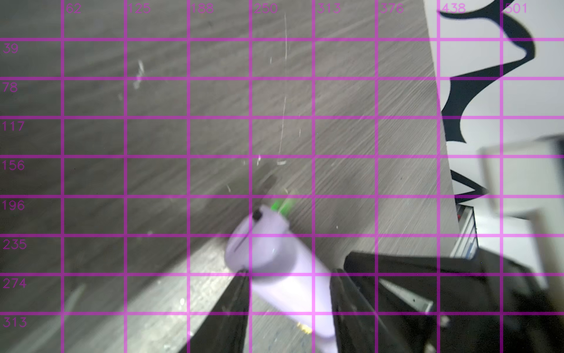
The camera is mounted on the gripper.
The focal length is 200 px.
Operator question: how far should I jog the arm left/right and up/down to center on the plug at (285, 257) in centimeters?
0.1 cm to the left and 0.3 cm up
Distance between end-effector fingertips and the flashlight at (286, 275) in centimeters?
0.5 cm
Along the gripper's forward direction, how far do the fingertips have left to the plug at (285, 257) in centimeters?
1.0 cm
